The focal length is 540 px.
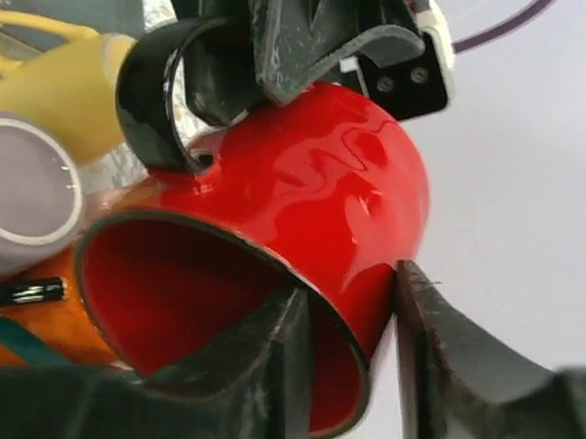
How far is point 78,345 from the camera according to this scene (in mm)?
316

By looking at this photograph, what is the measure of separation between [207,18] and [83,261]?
0.068 meters

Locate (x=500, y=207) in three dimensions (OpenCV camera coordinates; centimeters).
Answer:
(23.0, -1.4, 58.0)

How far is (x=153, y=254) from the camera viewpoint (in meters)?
0.160

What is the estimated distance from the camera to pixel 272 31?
133mm

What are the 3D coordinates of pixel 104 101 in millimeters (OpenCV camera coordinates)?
(-119, -75, 359)

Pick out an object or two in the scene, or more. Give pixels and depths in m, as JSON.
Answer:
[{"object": "black handle", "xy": [157, 115], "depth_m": 0.119}]

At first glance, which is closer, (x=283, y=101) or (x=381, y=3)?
(x=283, y=101)

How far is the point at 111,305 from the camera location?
0.154 metres

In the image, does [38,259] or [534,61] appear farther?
[534,61]

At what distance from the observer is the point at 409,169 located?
6.23 inches

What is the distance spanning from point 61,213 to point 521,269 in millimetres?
446

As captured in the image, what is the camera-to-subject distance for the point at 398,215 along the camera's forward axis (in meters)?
0.146

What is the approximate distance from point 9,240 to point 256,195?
20.3cm

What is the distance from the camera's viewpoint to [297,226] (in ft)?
0.407

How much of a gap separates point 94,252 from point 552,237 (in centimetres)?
51.7

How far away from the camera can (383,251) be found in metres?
0.136

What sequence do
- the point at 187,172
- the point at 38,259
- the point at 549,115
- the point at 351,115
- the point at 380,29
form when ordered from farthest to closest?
1. the point at 549,115
2. the point at 38,259
3. the point at 380,29
4. the point at 351,115
5. the point at 187,172
